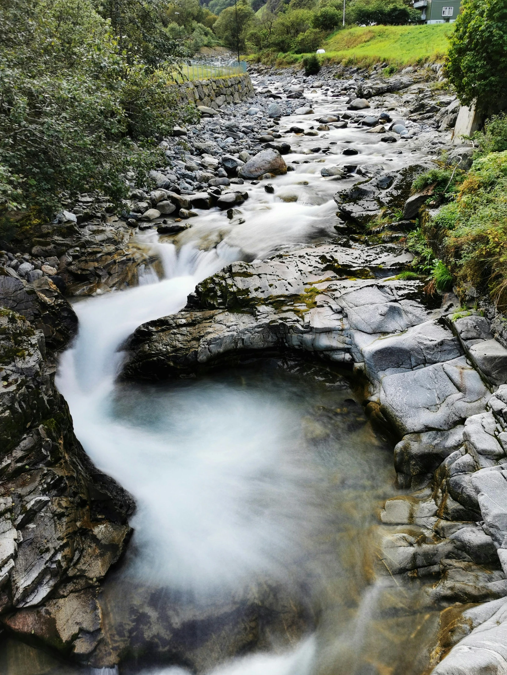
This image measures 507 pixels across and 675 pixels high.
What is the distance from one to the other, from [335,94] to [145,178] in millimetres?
28996

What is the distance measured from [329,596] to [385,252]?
22.7ft

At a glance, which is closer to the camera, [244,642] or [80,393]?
[244,642]

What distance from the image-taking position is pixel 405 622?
4.10 meters

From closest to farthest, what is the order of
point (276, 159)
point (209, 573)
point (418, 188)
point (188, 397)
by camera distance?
point (209, 573)
point (188, 397)
point (418, 188)
point (276, 159)

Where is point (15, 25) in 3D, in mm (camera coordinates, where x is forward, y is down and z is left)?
(8445, -6633, 5059)

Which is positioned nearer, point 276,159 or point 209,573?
point 209,573

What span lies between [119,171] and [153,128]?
3658 millimetres

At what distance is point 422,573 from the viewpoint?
4395mm

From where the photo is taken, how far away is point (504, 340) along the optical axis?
553 cm

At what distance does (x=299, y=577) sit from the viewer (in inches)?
185

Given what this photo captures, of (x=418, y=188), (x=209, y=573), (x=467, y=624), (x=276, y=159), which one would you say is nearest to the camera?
(x=467, y=624)

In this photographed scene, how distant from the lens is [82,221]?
36.9 feet

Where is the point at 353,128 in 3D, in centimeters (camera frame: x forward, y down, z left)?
(2291, -1207, -577)

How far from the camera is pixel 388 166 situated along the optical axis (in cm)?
1534

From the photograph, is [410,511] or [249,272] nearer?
[410,511]

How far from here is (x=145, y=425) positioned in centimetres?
689

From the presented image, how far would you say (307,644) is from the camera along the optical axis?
4148 mm

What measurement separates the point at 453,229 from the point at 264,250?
4.59 m

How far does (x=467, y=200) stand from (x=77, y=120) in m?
7.91

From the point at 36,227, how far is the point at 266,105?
27.9 metres

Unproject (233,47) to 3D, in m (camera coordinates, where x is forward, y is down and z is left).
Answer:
(63.34, -46.30, 3.18)

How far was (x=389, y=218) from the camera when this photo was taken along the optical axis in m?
10.0
